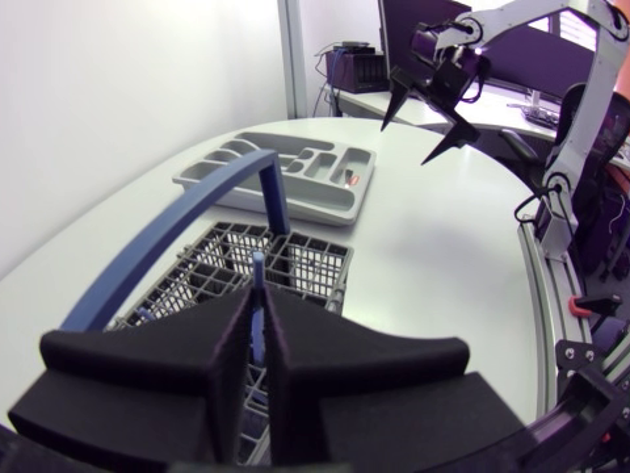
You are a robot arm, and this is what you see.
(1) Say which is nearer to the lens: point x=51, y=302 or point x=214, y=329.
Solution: point x=214, y=329
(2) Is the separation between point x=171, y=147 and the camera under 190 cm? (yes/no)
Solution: yes
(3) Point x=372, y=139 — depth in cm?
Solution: roughly 81.7 cm
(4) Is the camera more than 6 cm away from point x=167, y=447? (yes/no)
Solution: no
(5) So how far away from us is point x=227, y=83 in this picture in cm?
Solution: roughly 93.3 cm
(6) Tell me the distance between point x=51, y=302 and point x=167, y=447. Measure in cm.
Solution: roughly 50.7 cm
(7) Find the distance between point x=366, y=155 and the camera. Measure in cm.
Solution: roughly 66.5 cm
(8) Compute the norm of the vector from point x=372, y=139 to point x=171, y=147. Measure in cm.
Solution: roughly 59.1 cm
